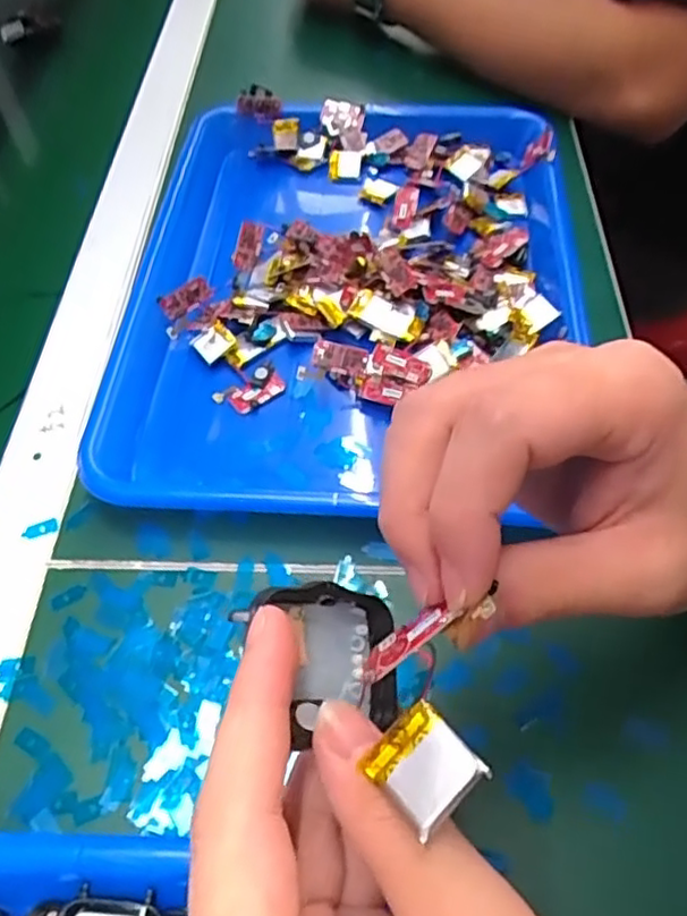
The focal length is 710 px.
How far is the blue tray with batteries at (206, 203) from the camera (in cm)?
42.0
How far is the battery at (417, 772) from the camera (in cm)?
14.9
